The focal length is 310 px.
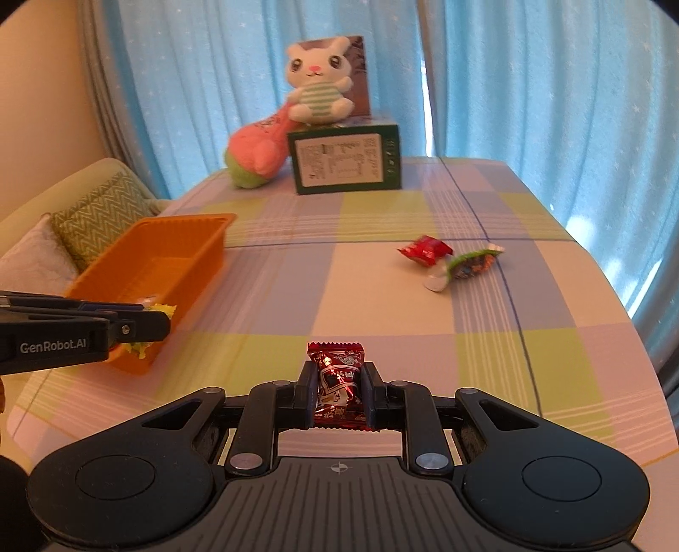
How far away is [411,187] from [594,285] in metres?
0.378

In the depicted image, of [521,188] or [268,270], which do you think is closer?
[268,270]

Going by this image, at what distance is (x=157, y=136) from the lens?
113.8 centimetres

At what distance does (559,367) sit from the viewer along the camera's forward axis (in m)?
0.252

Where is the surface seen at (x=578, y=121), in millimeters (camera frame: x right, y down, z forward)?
(601, -434, 536)

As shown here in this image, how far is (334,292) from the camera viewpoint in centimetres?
37.5

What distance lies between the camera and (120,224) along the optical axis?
101.6cm

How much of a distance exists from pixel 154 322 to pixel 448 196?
1.713 feet

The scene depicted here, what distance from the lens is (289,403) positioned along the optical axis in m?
0.094

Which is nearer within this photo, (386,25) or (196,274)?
(196,274)

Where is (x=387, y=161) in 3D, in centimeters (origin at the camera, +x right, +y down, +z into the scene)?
(8.9, -24.2, 54.1)

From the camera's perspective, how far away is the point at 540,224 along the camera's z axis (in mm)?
443

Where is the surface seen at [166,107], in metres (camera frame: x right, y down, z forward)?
(-0.730, -0.792, 1.028)

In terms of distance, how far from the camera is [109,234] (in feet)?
3.231

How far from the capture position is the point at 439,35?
53.7 cm

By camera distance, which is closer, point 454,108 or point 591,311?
point 591,311

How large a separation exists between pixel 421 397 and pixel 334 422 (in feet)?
0.163

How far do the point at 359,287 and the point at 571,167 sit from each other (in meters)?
0.727

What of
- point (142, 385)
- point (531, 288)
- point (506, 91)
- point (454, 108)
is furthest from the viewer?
point (454, 108)

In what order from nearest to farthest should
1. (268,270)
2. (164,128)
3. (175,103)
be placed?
(268,270)
(175,103)
(164,128)

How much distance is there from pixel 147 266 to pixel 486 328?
0.513m

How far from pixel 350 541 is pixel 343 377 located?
97mm

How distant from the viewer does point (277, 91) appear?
83.7 cm
